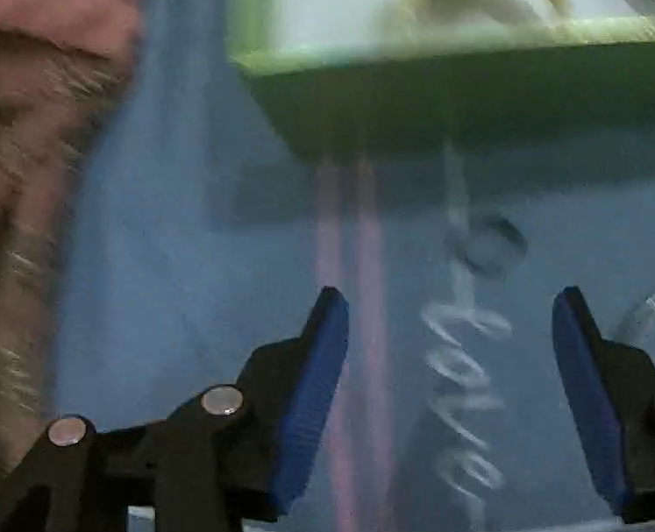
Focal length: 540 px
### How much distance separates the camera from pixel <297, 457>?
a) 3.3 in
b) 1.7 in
a)

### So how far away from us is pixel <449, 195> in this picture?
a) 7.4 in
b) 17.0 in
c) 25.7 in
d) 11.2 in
a)

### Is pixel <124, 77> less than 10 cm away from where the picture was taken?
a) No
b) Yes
a)

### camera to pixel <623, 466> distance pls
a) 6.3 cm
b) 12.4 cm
a)

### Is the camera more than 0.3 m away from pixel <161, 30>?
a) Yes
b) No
b)

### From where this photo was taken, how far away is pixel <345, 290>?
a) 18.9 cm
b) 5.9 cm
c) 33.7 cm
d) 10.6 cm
a)

